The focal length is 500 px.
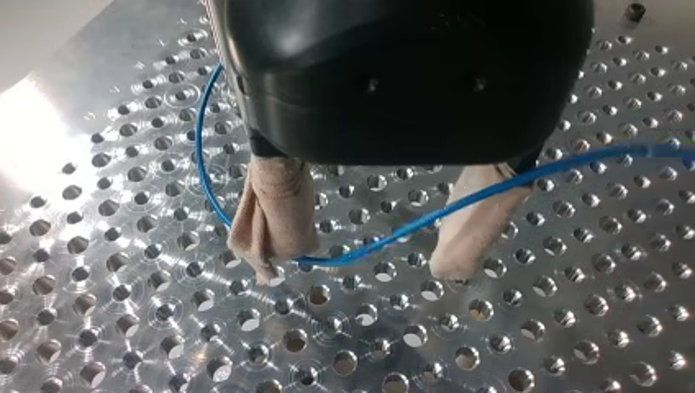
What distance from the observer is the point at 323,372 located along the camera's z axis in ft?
0.589

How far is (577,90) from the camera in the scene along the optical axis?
26.0 cm

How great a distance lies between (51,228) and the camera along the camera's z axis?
0.692 ft

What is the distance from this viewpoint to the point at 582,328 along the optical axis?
19.0 cm

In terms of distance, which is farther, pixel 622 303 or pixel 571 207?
pixel 571 207

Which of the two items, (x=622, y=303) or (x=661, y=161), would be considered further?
(x=661, y=161)

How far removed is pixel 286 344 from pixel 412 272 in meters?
0.057

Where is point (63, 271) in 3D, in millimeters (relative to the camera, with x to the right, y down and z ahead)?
(-116, 24, 201)

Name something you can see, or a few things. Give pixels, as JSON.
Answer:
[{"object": "cable", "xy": [361, 254]}]

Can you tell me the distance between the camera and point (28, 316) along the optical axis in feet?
0.622

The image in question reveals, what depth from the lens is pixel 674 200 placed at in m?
0.223

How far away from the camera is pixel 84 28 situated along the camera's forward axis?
28.1cm

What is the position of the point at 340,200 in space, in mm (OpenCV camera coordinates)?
(-6, -5, 220)

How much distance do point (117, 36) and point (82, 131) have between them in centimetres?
7.0

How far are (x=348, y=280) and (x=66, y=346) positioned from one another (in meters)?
0.107

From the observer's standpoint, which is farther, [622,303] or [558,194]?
[558,194]

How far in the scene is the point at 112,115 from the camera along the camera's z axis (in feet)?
0.808

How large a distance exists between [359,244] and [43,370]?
125 millimetres
